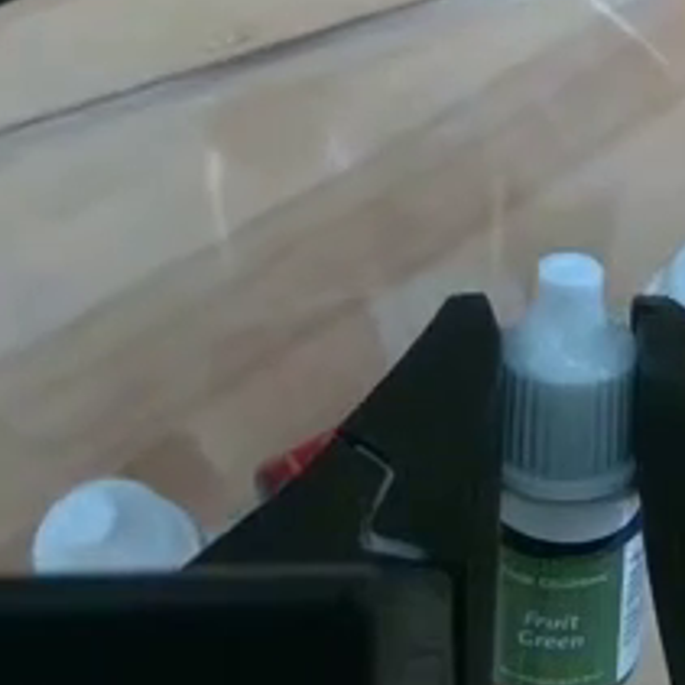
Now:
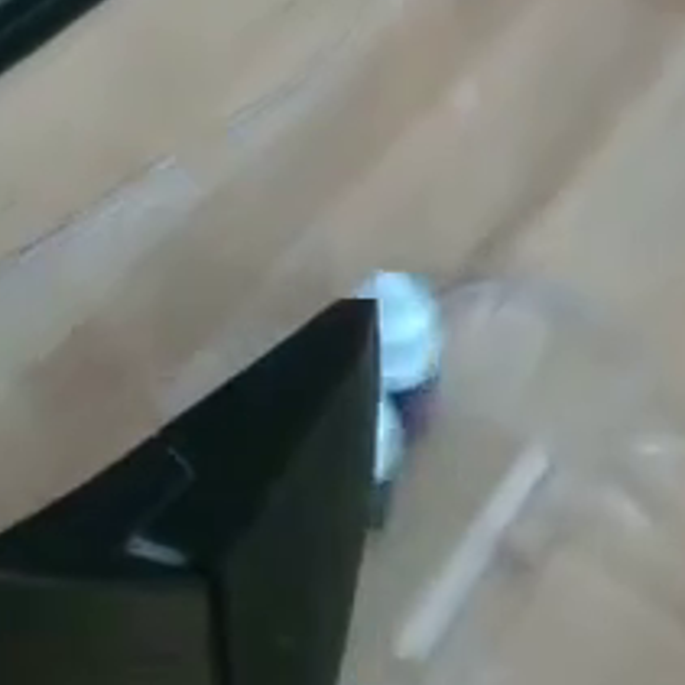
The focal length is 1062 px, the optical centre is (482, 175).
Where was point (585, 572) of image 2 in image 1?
out of view
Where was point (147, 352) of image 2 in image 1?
[360, 259]
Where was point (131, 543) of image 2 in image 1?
on the gripper
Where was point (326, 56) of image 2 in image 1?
out of view
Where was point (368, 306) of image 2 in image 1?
on the gripper
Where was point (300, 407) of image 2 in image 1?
on the gripper
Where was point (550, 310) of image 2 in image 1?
out of view
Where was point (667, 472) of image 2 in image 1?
out of view
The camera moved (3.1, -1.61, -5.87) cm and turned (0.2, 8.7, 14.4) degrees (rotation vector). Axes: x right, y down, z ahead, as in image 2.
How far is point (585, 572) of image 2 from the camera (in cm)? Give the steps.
Match in image 1: out of view, so can't triangulate
Depth ≈ 21.2 cm
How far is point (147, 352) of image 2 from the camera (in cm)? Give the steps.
Match in image 1: (360, 259)
Lens distortion: small
Without the rotation = (360, 259) rotated by (-0.2, -8.7, -14.4) degrees = (220, 314)
Shift in x = 220 − 147 = 73 px
Pixels from centre = 220 − 482 = -262 px
Depth = (focal length × move right − pixels from centre × move ahead) ÷ shift = (1062 × 3.1 − (-262) × (-5.87)) ÷ 73 = (3292.2 − 1537.94) ÷ 73 = 1754.26 ÷ 73 = 24.0 cm
